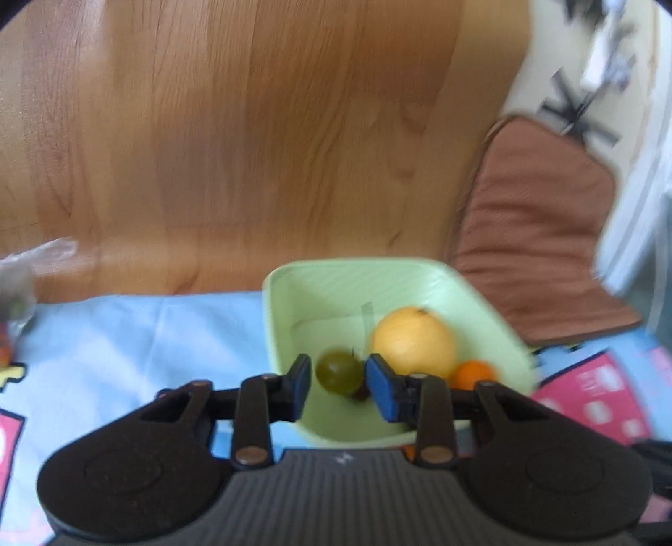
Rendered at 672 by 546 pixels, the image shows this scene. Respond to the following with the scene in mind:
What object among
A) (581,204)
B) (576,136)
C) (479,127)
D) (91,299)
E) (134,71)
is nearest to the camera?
(134,71)

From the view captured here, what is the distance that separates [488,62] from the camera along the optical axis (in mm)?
228

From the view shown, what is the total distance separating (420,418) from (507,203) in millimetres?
361

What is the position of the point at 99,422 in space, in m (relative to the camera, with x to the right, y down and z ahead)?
(-0.172, 0.094, 0.155)

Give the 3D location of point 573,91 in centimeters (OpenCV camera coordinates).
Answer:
(31.3, -27.0, 27.6)

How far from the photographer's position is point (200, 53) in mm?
185

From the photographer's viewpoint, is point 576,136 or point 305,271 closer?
point 305,271

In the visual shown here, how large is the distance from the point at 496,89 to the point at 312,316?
306mm

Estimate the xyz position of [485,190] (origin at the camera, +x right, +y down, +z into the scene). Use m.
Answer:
(0.169, -0.117, 0.335)

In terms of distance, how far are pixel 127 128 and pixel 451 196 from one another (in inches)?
14.08

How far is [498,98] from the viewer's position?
0.264 metres

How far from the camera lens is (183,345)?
230 mm

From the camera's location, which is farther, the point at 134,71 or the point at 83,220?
the point at 83,220

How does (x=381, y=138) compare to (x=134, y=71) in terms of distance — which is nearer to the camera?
(x=134, y=71)

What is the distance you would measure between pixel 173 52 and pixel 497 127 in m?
0.338

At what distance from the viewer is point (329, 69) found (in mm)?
220

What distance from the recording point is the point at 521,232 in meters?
0.380

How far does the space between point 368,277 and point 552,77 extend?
358mm

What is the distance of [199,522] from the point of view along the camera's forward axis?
0.038 m

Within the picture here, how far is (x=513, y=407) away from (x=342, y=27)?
0.283 metres

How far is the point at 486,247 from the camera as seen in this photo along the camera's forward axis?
381 millimetres

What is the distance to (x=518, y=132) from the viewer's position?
295 millimetres

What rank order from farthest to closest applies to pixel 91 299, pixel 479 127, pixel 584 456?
pixel 479 127
pixel 91 299
pixel 584 456
